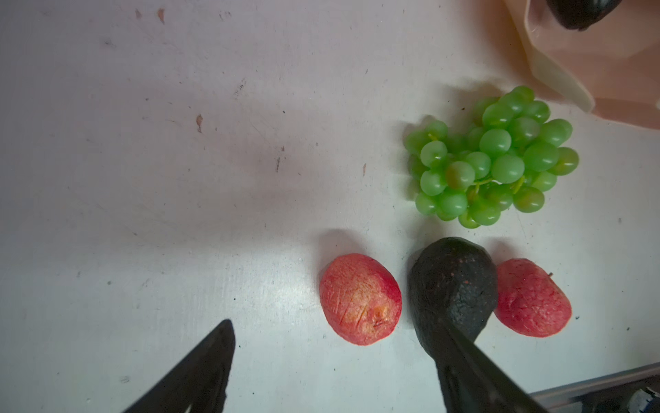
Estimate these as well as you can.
The camera sees the red apple at pixel (361, 293) at a depth of 14.6 cm.
